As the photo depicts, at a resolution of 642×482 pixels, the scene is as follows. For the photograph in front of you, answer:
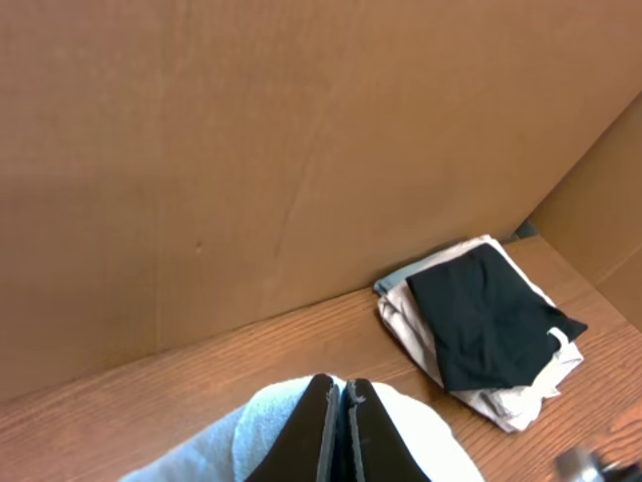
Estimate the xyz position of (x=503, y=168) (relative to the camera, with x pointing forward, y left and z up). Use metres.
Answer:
(0.680, -0.292, 0.116)

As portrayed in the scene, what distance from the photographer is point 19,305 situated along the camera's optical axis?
1.351ft

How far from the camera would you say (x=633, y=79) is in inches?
26.00

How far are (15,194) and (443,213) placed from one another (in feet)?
1.859

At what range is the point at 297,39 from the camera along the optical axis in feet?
1.066

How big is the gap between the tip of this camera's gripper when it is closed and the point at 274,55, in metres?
0.291

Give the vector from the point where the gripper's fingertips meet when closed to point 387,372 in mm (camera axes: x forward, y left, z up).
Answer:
(566, -99, -168)

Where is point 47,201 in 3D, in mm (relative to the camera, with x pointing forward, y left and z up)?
(336, 206, 30)

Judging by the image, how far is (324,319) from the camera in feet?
2.324

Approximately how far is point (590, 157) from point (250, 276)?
2.354 feet

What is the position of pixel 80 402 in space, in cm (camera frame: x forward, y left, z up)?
(54.7, 29.6, -19.9)

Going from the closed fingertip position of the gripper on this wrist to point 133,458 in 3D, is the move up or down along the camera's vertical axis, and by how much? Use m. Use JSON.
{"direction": "down", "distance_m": 0.221}

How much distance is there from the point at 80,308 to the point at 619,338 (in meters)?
0.909

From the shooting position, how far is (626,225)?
811 millimetres

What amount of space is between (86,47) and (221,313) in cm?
40.4

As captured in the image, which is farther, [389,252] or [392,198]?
[389,252]

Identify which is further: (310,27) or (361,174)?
(361,174)

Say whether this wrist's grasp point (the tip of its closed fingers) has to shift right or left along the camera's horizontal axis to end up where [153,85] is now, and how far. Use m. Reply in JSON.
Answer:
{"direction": "left", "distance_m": 0.118}

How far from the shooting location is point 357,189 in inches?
20.72

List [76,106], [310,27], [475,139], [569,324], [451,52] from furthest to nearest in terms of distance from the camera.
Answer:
1. [569,324]
2. [475,139]
3. [451,52]
4. [310,27]
5. [76,106]

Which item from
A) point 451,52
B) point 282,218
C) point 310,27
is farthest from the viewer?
point 282,218

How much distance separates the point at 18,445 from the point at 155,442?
14.6 centimetres

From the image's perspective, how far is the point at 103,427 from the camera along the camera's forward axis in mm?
532

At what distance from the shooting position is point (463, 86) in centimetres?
46.7

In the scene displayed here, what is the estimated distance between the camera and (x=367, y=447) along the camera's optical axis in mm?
62

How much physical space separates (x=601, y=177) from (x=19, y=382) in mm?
1000

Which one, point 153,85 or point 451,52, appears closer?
point 153,85
